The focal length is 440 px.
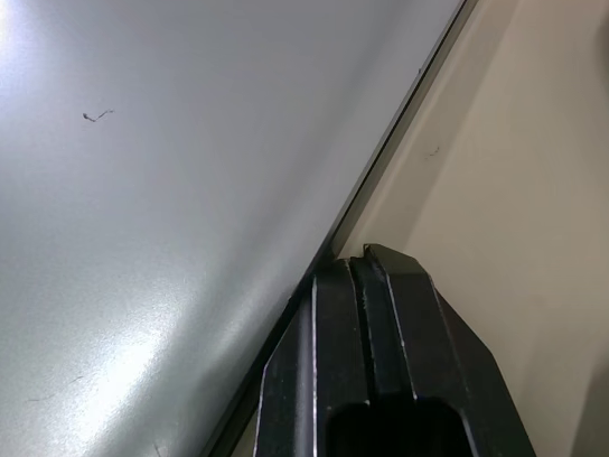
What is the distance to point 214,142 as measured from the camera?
99 mm

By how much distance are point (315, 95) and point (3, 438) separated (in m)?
0.089

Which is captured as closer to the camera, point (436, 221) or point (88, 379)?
point (88, 379)

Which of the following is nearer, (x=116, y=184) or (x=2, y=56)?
(x=116, y=184)

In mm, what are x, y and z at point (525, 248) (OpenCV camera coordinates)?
(52, 5, 102)

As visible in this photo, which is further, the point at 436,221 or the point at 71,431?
the point at 436,221

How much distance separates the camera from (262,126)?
100 millimetres

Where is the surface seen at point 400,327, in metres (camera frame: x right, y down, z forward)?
(0.014, 0.014, 0.064)

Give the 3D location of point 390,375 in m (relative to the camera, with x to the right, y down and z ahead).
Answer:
(0.012, 0.020, 0.061)

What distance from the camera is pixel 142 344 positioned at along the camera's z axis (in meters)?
0.080

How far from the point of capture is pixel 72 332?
3.23 inches

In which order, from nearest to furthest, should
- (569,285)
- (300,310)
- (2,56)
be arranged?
(300,310) < (569,285) < (2,56)

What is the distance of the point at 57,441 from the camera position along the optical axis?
74 mm

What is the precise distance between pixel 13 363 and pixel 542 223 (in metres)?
0.115

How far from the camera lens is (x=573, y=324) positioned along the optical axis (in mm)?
92

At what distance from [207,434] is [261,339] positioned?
0.058 ft

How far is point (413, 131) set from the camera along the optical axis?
114mm

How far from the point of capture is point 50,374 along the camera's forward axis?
7.9cm

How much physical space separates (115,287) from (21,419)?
1.05 inches

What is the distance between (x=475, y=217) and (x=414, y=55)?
0.042 meters

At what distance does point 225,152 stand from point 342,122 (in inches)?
1.04

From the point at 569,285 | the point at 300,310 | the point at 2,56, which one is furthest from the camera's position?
the point at 2,56

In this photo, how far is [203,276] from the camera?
0.279ft
